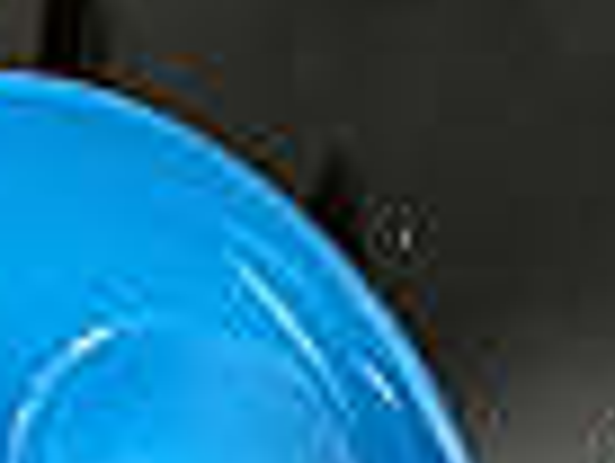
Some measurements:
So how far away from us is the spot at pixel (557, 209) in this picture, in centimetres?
40.5

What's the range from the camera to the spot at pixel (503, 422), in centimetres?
38.7

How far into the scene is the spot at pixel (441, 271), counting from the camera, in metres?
0.414

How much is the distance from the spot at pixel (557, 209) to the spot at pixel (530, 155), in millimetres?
32

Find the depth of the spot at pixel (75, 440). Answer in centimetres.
18.8

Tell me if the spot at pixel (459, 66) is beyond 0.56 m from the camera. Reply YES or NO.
NO.

